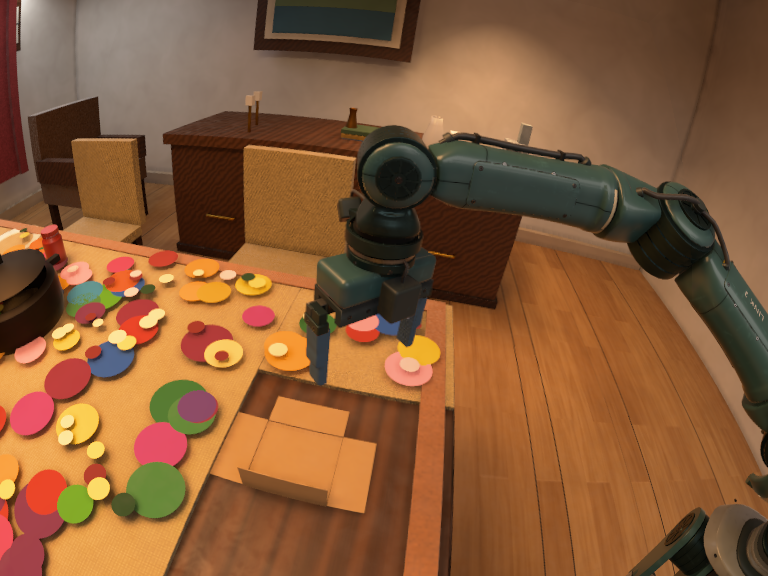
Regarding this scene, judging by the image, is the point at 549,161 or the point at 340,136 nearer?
the point at 549,161

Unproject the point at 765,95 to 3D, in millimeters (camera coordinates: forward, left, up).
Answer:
(1610, -2756, 1390)

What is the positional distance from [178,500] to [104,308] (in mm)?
561

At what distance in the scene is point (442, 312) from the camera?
991mm

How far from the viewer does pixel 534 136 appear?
9.708ft

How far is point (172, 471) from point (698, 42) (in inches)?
168.44

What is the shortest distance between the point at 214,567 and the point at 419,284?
49.5cm

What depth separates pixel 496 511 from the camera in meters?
1.308

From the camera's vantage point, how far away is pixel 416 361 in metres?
0.813

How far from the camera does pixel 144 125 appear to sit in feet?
10.701

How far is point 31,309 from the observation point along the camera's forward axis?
0.635 m

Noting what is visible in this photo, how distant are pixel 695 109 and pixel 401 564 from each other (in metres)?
4.002

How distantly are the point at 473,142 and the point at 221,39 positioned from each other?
3545 millimetres

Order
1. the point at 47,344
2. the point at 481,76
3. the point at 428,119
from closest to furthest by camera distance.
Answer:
the point at 47,344
the point at 481,76
the point at 428,119

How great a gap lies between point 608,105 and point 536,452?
9.245 ft

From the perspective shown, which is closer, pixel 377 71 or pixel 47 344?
pixel 47 344

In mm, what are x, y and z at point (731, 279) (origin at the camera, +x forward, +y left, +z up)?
(289, -355, 9)

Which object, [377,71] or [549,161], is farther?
[377,71]

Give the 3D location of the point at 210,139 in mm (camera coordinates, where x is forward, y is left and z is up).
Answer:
(2045, 1024, 876)

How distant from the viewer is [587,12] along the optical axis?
90.44 inches

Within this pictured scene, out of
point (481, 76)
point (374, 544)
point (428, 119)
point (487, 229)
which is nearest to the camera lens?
point (374, 544)

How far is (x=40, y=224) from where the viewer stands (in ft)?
8.477

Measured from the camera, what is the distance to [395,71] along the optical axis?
9.280 feet
